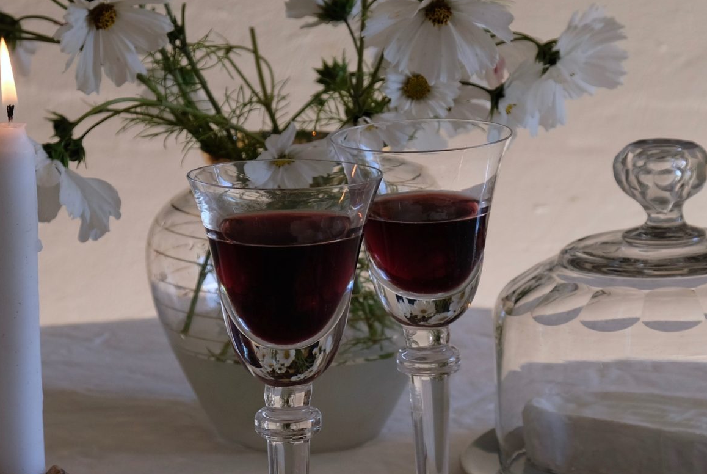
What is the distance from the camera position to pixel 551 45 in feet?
3.00

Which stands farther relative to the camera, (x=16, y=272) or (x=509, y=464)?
(x=509, y=464)

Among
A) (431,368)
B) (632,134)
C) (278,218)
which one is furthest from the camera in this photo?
(632,134)

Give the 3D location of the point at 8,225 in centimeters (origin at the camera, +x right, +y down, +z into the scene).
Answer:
(-17, -1, 73)

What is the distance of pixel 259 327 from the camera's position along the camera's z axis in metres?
0.69

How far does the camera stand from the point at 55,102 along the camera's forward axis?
92.3 inches

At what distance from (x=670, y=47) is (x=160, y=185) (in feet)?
2.79

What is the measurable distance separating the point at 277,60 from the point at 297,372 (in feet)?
5.56

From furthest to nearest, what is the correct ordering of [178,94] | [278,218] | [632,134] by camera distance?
[632,134] > [178,94] > [278,218]

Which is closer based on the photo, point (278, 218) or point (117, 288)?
point (278, 218)

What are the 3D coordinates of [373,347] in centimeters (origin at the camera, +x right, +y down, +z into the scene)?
(1, 7, 96)

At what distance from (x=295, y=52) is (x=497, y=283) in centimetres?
52

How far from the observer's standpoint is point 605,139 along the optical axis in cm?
236

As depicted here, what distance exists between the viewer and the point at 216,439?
103 cm

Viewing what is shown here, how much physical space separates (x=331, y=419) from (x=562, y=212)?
145 cm

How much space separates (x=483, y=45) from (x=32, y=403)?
31 cm

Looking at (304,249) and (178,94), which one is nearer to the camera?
(304,249)

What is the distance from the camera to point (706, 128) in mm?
2349

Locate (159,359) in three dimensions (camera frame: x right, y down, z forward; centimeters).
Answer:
(-17, 11, 127)

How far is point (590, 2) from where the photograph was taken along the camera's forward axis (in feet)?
7.53

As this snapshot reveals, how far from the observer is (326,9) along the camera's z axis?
0.91 metres

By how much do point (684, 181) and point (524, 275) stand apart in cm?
13

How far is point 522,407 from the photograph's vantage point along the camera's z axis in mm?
936
